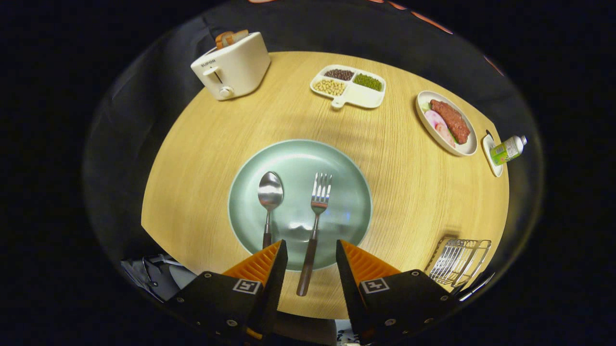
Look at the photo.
Identify whichever of point x=349, y=197 and the white divided tray near x=358, y=96 lies farther from the camera. Answer: The white divided tray near x=358, y=96 is further away.
Need to know the nearer one: the round wooden table near x=202, y=158 or point x=298, y=201. Answer: Point x=298, y=201 is in front.
I'm trying to tell which is farther from the camera, point x=209, y=258 or point x=412, y=276. Answer: Point x=209, y=258, by depth.
From the camera's point of view, is point x=373, y=122 more than 20 centimeters away? Answer: yes
What is the true 3D distance from the round wooden table near x=202, y=158 to the white divided tray near x=358, y=96? Answer: Roughly 38.1 centimeters in a straight line.
